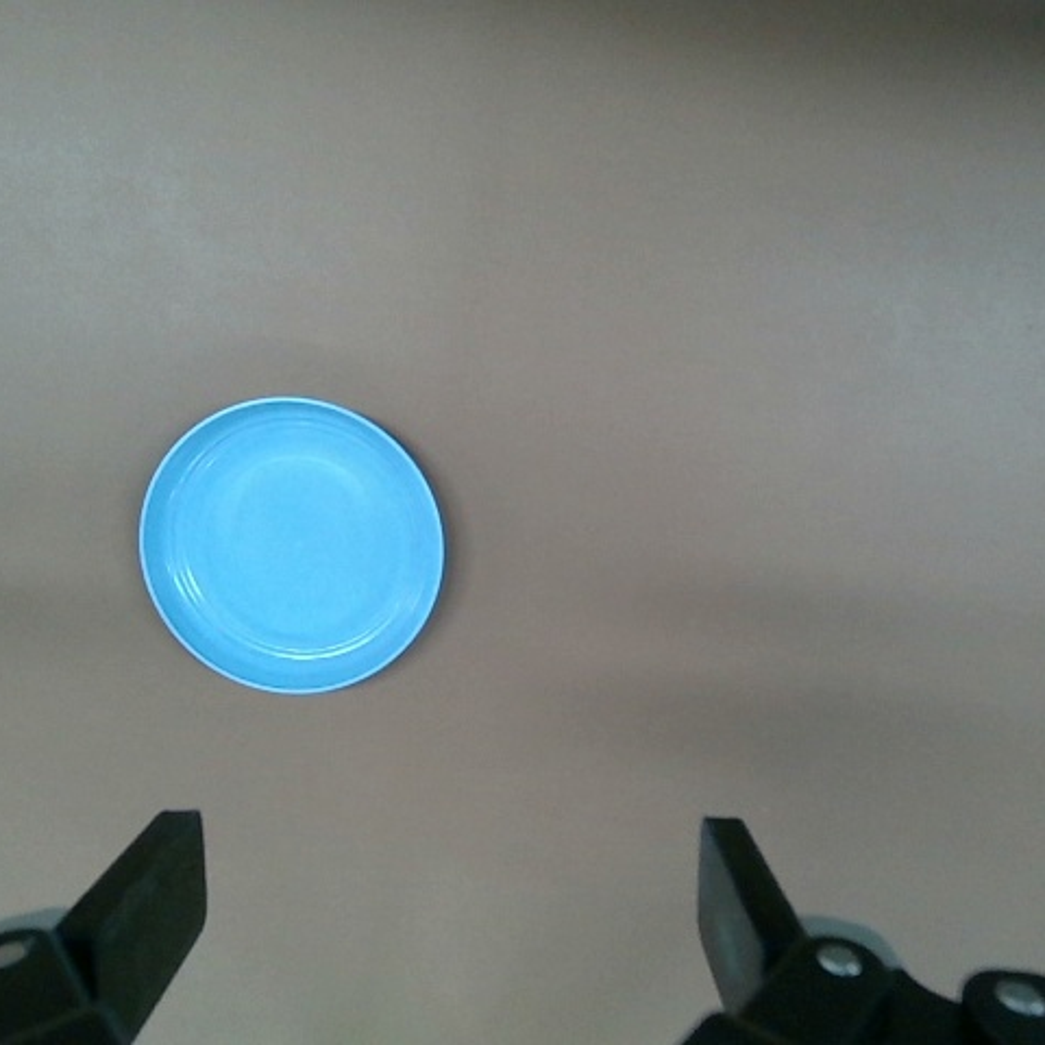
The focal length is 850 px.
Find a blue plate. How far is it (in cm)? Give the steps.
Pixel: (288, 517)
Endpoints: (140, 546), (443, 546)
Apparent size = 443 - 140 = 303 px
Actual size: about 19.9 cm
Distance = focal length * actual size / apparent size = 850 * 19.9 / 303 = 55.8 cm
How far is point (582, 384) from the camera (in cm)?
55.9
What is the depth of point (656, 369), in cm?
55.8
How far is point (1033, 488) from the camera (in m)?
0.572
